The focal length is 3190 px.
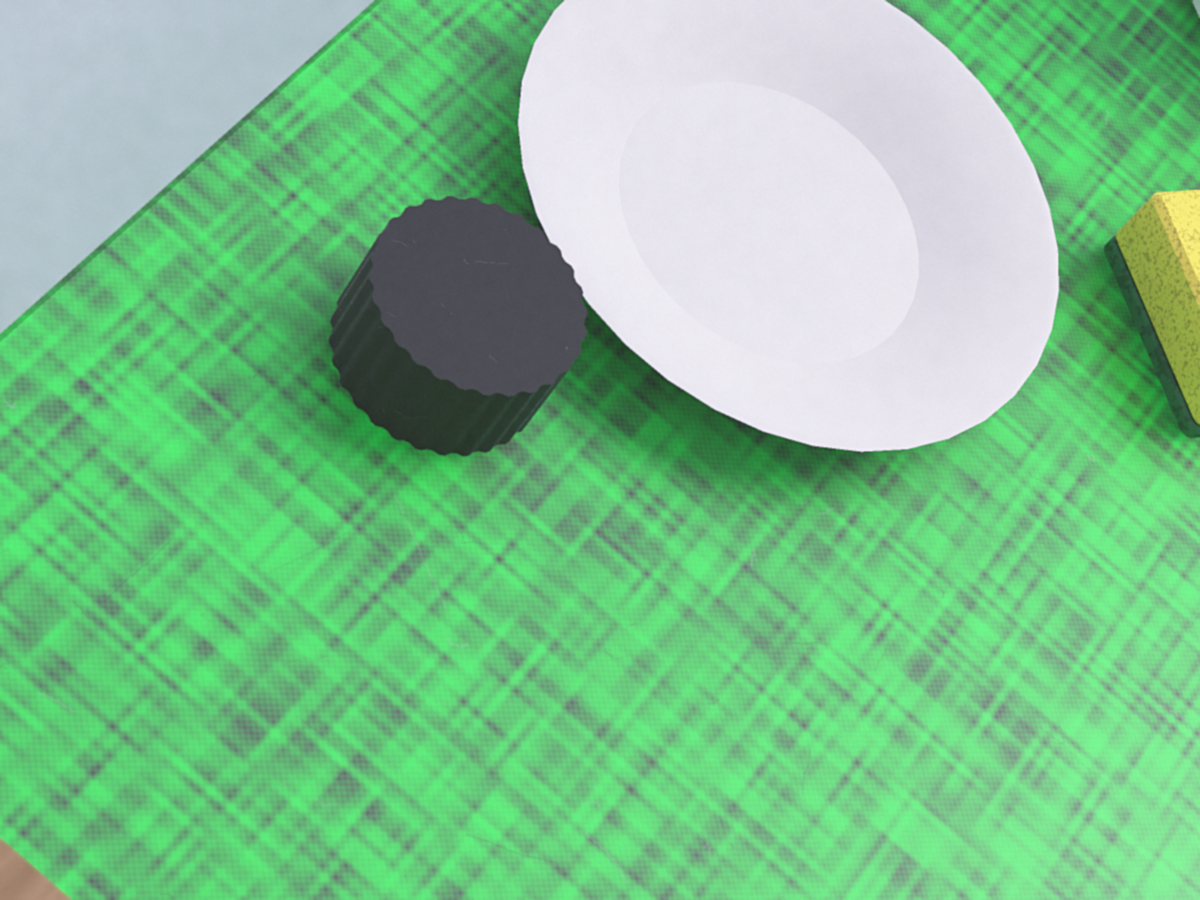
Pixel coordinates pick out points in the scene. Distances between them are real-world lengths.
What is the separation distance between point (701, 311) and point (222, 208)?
0.434 feet

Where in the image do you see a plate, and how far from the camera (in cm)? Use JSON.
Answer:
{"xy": [793, 211], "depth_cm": 88.5}

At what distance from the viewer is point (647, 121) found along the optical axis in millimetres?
879

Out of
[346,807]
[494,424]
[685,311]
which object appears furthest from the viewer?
[685,311]

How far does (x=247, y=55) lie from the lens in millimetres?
1680

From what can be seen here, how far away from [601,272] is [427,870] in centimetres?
17.4

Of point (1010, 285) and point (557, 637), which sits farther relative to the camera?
point (1010, 285)

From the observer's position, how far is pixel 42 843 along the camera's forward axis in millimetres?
709

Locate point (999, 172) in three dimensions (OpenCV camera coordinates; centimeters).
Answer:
(11.3, -7.9, 90.6)

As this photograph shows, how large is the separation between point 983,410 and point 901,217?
7.3cm

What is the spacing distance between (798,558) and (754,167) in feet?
0.396

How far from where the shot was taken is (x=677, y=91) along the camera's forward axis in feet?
2.918

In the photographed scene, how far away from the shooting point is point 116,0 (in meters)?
1.663

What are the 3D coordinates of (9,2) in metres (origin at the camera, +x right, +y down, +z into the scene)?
(-0.303, -0.229, 1.635)

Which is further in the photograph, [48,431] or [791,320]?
[791,320]

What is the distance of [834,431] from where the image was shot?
833 millimetres

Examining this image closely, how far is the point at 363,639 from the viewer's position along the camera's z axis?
767mm

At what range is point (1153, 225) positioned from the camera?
0.909 meters
